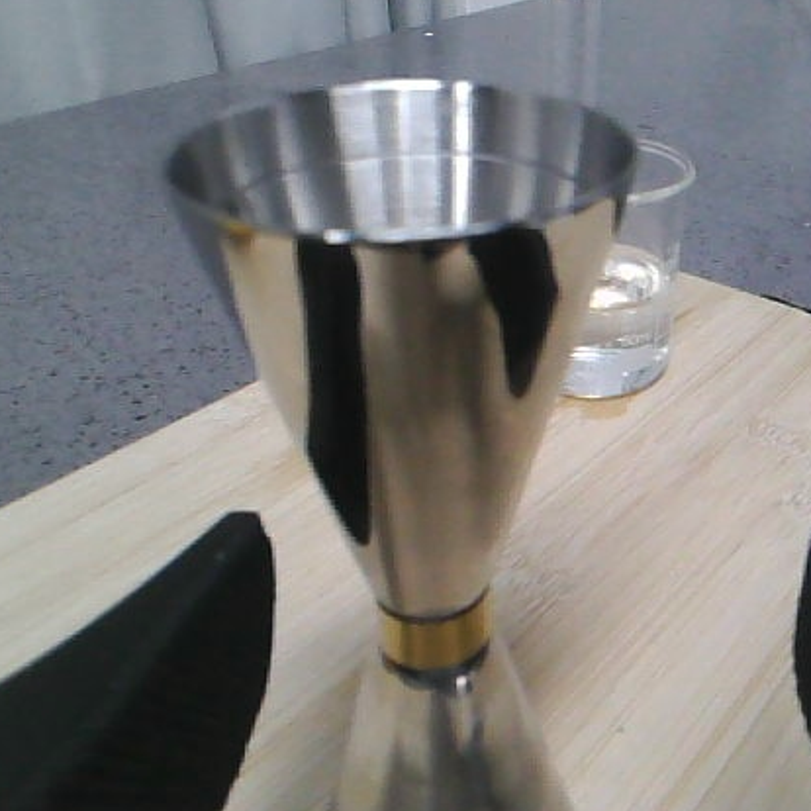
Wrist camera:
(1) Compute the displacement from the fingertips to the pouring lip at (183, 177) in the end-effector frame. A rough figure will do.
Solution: Should be 35 millimeters to the left, 51 millimeters up and 4 millimeters back.
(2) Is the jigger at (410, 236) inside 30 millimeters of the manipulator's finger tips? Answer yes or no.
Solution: no
